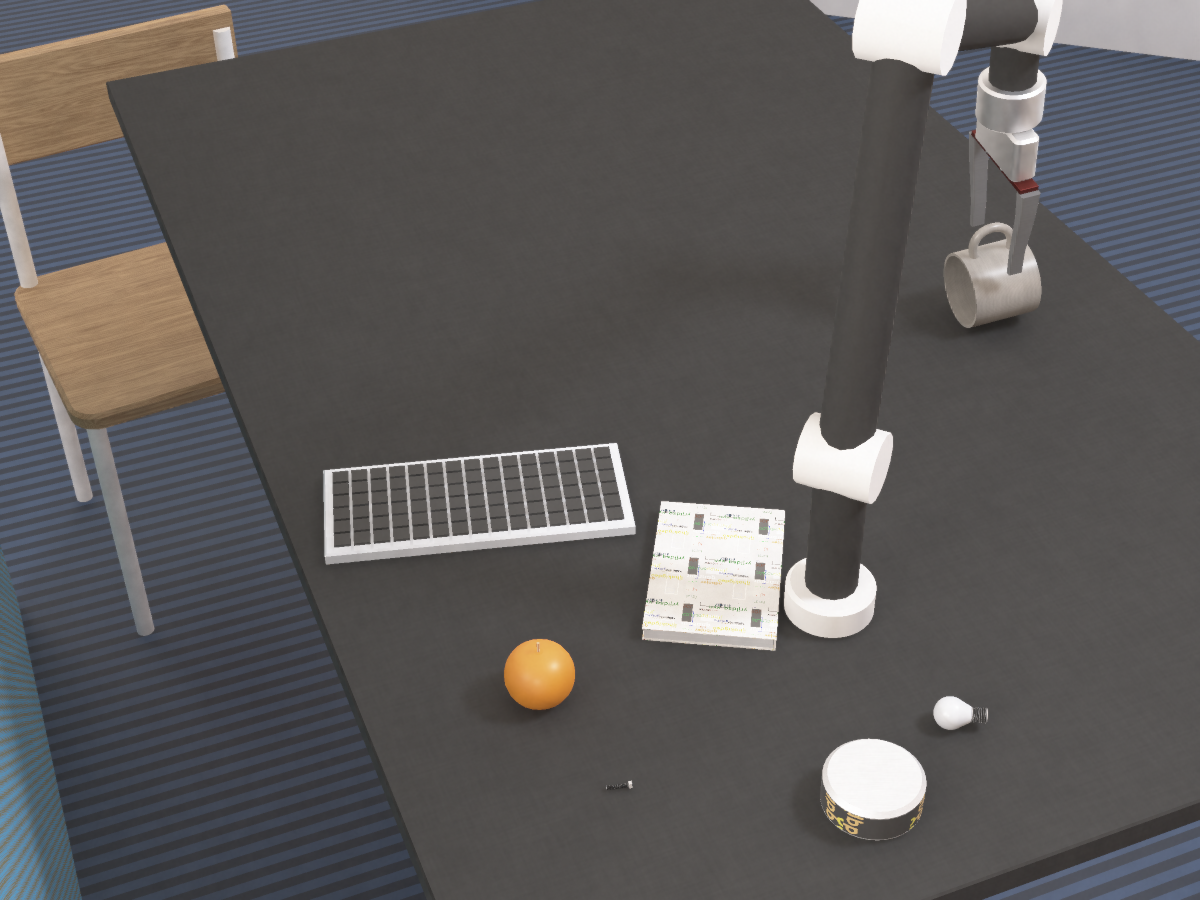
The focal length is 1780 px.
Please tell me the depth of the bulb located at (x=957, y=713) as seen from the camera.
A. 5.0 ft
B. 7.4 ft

A. 5.0 ft

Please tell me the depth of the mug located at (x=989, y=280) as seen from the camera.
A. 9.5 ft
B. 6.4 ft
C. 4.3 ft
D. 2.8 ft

B. 6.4 ft

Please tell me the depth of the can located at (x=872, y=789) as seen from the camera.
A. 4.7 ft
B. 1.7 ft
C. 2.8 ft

A. 4.7 ft

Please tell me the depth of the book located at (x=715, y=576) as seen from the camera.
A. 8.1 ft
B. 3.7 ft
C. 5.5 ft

C. 5.5 ft

